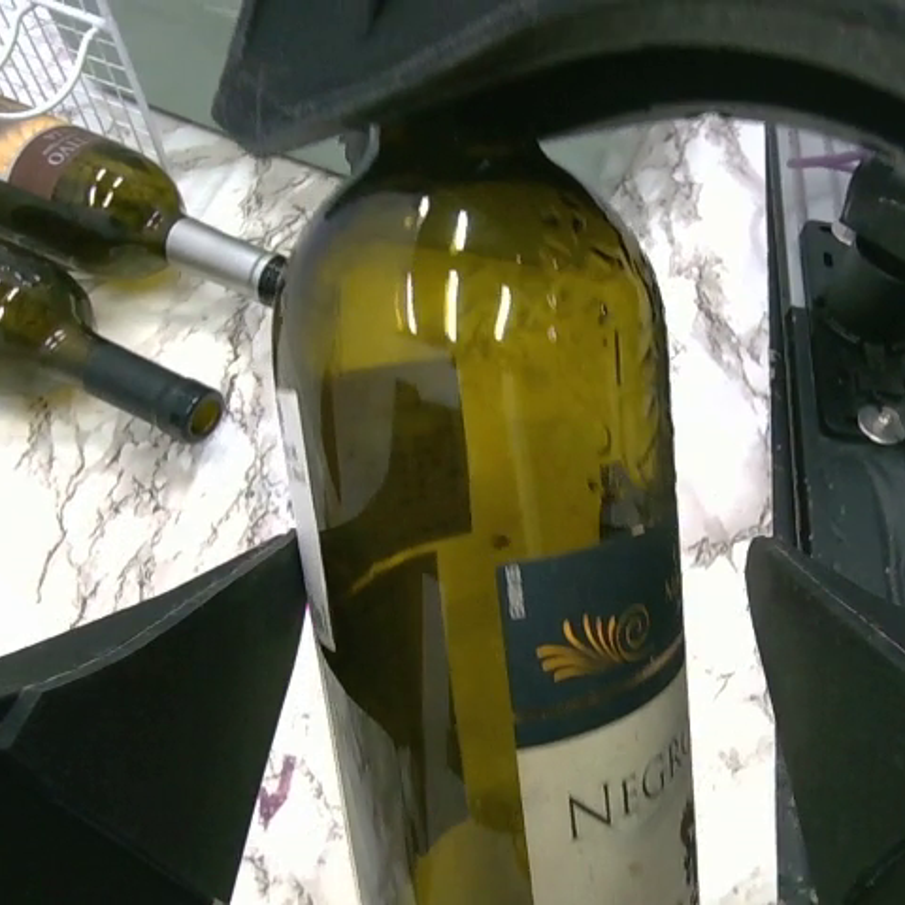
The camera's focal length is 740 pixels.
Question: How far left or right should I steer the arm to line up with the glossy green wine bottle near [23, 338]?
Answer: Left by 24.3 cm.

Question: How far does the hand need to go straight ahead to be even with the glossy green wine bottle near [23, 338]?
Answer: 18.2 cm.

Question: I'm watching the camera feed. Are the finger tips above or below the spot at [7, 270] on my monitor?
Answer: Below.

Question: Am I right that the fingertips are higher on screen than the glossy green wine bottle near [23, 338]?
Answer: No.

